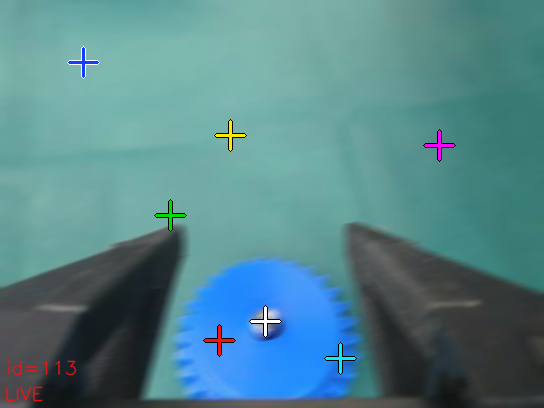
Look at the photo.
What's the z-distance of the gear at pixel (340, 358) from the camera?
9.7 in.
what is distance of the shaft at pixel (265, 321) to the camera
9.6 in.
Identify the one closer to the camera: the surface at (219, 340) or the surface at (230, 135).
The surface at (219, 340).
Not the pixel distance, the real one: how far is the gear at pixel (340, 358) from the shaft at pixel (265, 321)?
1.5 in.
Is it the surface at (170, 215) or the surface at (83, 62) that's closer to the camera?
The surface at (170, 215).
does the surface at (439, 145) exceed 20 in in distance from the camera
No.
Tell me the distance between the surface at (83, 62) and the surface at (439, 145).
10.2 in.
